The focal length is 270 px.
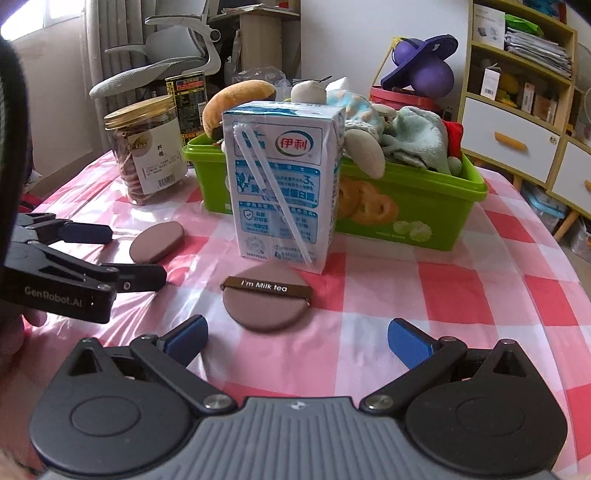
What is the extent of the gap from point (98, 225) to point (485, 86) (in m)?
1.02

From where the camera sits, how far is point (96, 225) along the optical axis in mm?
204

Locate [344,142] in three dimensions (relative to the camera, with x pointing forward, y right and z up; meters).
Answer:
(0.153, 0.028, 0.068)

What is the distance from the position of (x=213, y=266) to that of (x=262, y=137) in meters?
0.10

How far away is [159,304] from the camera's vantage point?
0.16m

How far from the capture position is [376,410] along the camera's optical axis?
0.174ft

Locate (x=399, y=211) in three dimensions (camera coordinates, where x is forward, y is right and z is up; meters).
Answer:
(0.197, 0.077, 0.034)

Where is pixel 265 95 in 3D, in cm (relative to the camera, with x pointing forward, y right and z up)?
(19.0, -2.5, 12.7)

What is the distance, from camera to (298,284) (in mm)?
170

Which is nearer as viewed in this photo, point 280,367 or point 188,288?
point 280,367

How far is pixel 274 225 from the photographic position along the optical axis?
17.3 centimetres

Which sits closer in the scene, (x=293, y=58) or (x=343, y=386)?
(x=343, y=386)

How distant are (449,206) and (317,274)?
11.0cm

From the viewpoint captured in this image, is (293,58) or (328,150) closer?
(328,150)

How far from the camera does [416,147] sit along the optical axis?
0.18 metres

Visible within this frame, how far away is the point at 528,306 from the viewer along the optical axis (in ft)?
0.51

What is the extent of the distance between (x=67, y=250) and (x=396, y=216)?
1.034 ft

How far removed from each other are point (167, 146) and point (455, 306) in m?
0.30

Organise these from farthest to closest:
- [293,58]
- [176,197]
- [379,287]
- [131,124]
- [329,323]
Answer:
[293,58] > [176,197] > [131,124] > [379,287] > [329,323]

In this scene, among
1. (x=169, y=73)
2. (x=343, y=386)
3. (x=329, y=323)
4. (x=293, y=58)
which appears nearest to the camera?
(x=343, y=386)

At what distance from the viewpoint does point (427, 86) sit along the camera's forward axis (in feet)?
2.41

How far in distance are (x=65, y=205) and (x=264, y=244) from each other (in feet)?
1.11

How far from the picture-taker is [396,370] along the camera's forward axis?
131 millimetres
